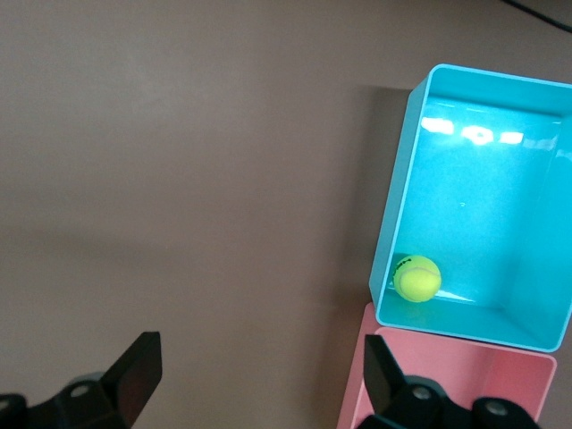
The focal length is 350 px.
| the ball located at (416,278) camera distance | 48 cm |
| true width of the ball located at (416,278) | 7 cm |
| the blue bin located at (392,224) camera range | 45 cm |
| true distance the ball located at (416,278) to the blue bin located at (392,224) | 9 cm |
